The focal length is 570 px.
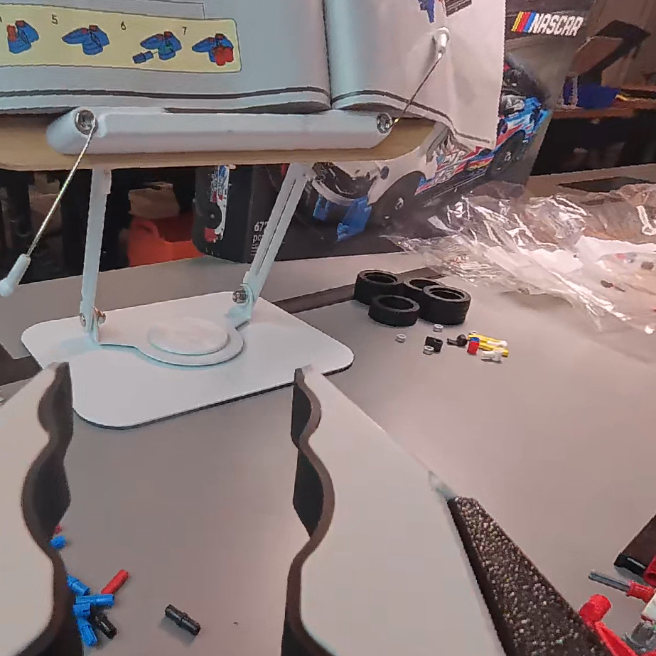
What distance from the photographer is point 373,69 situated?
1.261 ft

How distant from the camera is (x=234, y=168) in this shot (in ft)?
2.037

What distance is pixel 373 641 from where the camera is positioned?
0.222 feet

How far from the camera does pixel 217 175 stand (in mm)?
628

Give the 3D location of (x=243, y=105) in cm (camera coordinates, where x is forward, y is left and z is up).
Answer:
(33.8, 5.3, 11.7)

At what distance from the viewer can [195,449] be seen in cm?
32.2

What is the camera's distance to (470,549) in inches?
3.38

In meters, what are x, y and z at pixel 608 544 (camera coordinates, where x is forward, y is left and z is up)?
(0.316, -0.136, -0.114)

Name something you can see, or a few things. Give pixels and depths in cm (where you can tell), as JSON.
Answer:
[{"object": "grey worktop", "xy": [472, 434], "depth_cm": 39.4}, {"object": "crumpled clear bags", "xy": [620, 258]}]

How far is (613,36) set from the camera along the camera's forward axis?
3612mm

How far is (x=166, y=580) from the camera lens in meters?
0.229
